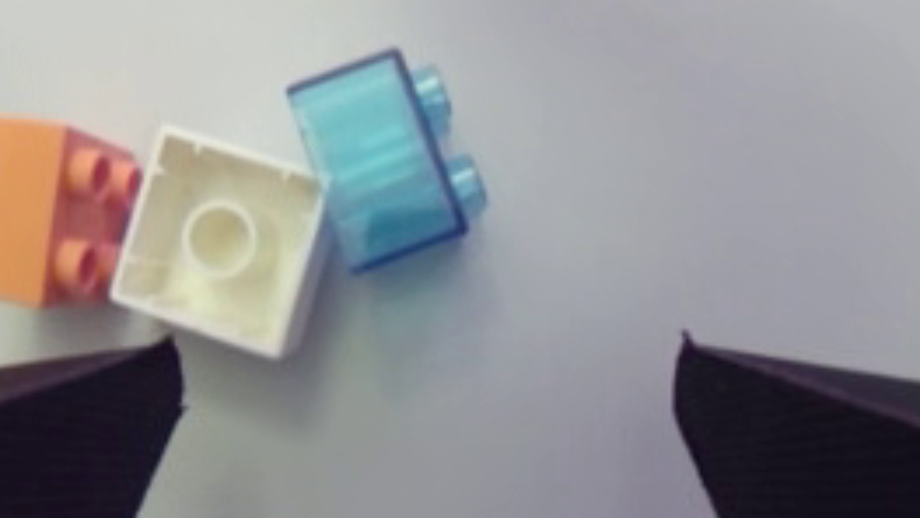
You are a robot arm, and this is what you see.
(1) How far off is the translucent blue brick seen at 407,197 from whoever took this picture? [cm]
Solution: About 12.1 centimeters.
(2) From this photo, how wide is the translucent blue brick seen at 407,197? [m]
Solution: About 0.021 meters.
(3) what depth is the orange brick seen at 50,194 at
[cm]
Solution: About 12.2 centimeters.
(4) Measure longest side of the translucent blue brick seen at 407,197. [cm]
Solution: About 3.0 centimeters.
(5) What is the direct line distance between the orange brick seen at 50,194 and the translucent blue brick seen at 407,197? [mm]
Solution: About 60 millimeters.
